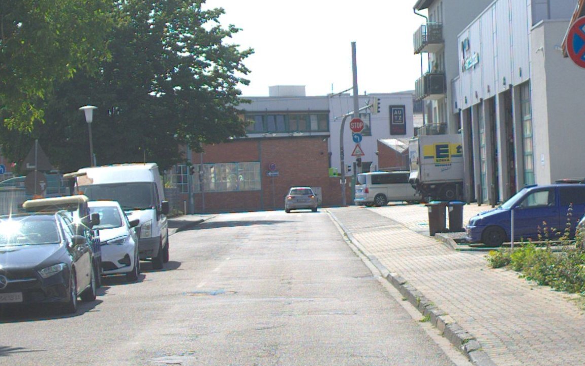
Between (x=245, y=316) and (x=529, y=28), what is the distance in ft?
153

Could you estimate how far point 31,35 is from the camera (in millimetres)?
44314

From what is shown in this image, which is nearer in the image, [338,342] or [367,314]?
[338,342]

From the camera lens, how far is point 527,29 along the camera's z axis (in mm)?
67927

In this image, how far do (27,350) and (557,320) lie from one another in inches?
214

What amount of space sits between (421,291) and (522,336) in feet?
27.6

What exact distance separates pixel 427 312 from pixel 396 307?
1.28m

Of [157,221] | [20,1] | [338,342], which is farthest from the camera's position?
[20,1]

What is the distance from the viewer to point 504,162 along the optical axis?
259 ft

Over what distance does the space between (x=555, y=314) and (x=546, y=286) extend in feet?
15.0

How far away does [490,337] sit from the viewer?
16.6 metres

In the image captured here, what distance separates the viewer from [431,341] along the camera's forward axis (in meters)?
17.4

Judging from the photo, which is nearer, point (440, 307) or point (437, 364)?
point (437, 364)

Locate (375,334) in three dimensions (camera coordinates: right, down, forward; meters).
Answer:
(0.89, 1.61, 18.52)

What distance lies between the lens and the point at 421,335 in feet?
59.6

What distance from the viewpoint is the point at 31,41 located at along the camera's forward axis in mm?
44286

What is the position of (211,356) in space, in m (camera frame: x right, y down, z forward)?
(-0.76, 1.62, 16.40)

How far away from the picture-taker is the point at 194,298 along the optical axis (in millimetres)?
25268

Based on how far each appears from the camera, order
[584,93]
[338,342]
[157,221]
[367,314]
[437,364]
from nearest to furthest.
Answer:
[437,364] → [338,342] → [367,314] → [157,221] → [584,93]

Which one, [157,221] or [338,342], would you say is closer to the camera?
[338,342]

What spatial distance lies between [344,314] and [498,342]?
526 centimetres

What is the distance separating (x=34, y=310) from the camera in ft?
80.5

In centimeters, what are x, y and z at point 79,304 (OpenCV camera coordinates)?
(-298, 169, 2442)
